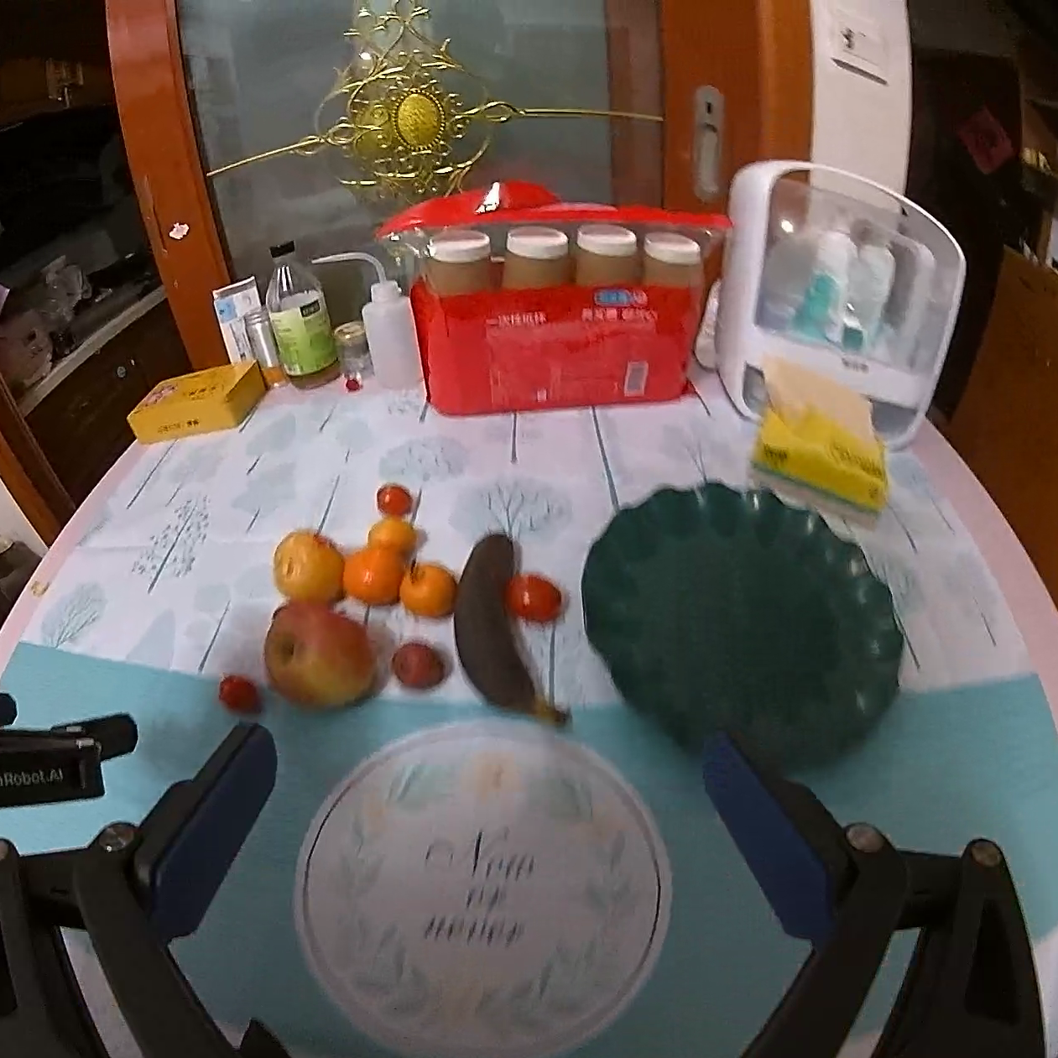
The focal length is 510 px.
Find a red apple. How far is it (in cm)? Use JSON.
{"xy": [317, 655], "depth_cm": 27.8}
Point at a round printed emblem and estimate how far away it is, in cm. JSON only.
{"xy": [484, 873], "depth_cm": 24.1}
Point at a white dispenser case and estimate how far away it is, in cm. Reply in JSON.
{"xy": [845, 285], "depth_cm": 39.5}
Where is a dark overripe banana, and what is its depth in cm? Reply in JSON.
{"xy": [495, 635], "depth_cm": 31.5}
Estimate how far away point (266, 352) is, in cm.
59.2
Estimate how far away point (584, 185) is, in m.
0.51
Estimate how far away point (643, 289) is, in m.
0.41
